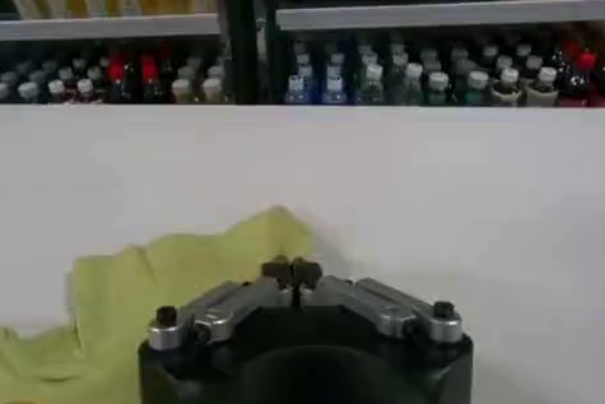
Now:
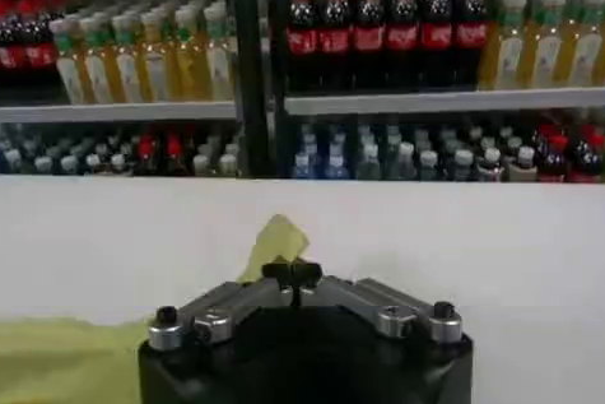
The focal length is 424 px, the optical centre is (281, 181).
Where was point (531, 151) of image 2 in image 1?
[553, 72]
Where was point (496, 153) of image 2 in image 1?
[513, 75]
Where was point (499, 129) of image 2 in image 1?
[516, 47]
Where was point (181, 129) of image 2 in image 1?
[156, 49]
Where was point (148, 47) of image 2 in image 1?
out of view
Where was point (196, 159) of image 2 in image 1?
[176, 85]
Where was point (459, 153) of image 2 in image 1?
[472, 75]
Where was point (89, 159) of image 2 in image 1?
[52, 86]
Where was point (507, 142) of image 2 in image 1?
[525, 61]
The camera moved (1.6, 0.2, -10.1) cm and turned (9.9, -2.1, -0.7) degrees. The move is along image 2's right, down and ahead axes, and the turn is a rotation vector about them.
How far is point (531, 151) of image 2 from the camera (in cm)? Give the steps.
Match in image 1: (553, 72)
Lens distortion: small
Without the rotation = (553, 72) rotated by (-9.9, 2.1, 0.7) degrees = (568, 149)
Shift in x = 568 - 531 = 37 px
Pixels from centre = 568 - 281 = 287 px
Depth = (focal length · move right - pixels from centre · move ahead) / shift = (424 · 1.6 - 287 · (-10.1)) / 37 = (678.4 - (-2898.7)) / 37 = 3577.1 / 37 = 96.7 cm
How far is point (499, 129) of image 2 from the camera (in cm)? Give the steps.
Match in image 1: (516, 47)
Lens distortion: small
Without the rotation = (516, 47) rotated by (-9.9, 2.1, 0.7) degrees = (528, 125)
Shift in x = 528 - 499 = 29 px
Pixels from centre = 528 - 281 = 247 px
Depth = (focal length · move right - pixels from centre · move ahead) / shift = (424 · 1.6 - 247 · (-10.1)) / 29 = (678.4 - (-2494.7)) / 29 = 3173.1 / 29 = 109.4 cm
